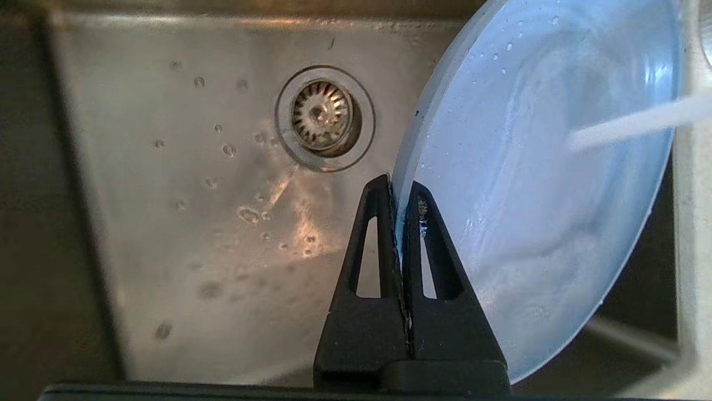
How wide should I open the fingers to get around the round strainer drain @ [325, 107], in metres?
0.109 m
